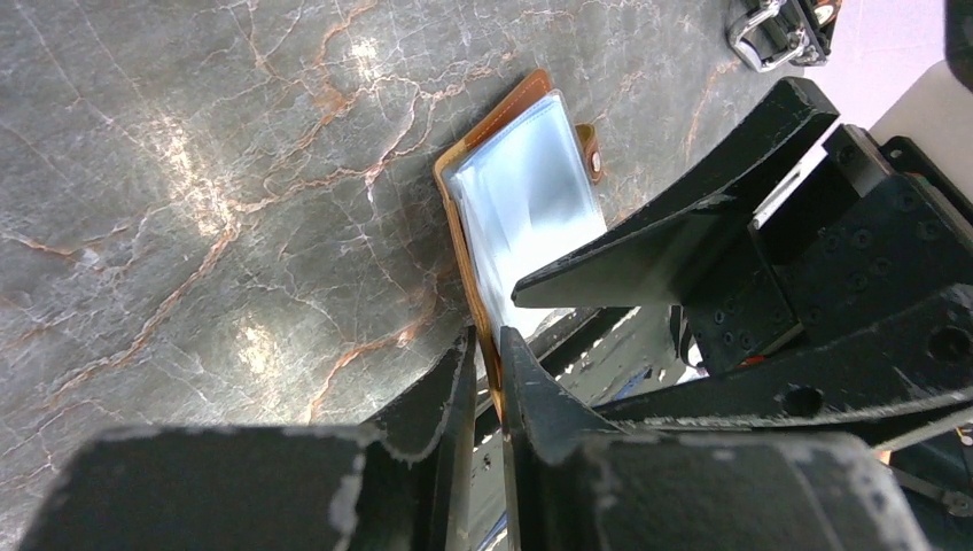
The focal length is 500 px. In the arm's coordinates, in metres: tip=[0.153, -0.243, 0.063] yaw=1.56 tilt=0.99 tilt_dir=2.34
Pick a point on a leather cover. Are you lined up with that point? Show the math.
Leather cover: at (531, 88)
Spot straight below the gripper: (376, 301)
Error right in the picture ≈ 0.082 m
Error up in the picture ≈ 0.081 m
Picture right, in the arm's axes = (cos(yaw), sin(yaw)) = (cos(1.56), sin(1.56)) = (0.011, 1.000)
Picture up, in the arm's axes = (-sin(yaw), cos(yaw)) = (-1.000, 0.011)
Move = error right * picture right + error up * picture up = 0.082 * (0.011, 1.000) + 0.081 * (-1.000, 0.011) = (-0.080, 0.083) m
New position = tip + move = (0.153, -0.243) + (-0.080, 0.083) = (0.073, -0.160) m
Distance to move = sqrt((-0.080)^2 + 0.083^2) = 0.115 m
Lined up (within 0.02 m)? 0.115 >= 0.02, so no
